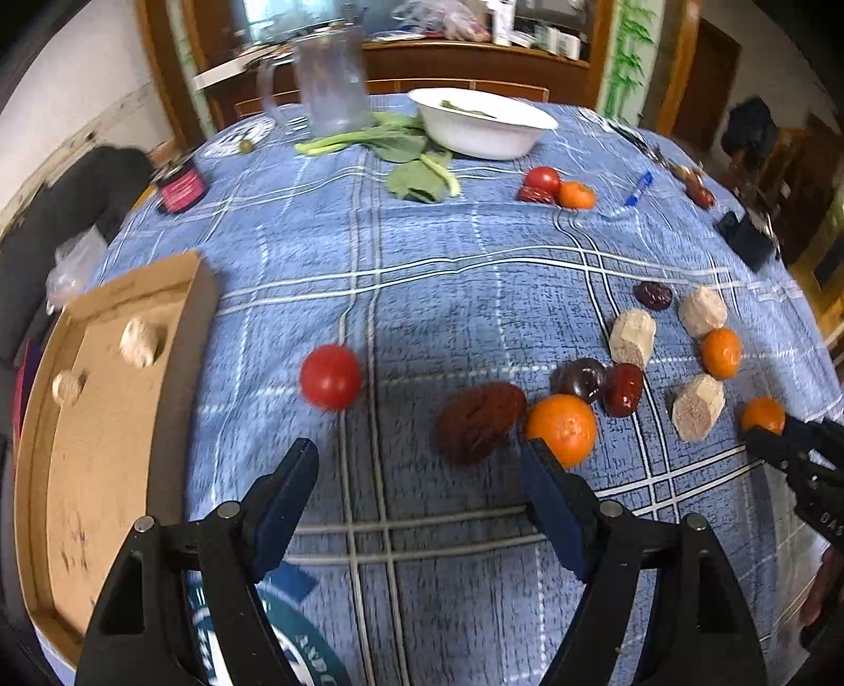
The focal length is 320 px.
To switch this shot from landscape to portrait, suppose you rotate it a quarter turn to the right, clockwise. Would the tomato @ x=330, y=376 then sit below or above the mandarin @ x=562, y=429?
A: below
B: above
B

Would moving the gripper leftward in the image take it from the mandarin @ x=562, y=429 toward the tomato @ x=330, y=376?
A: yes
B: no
A

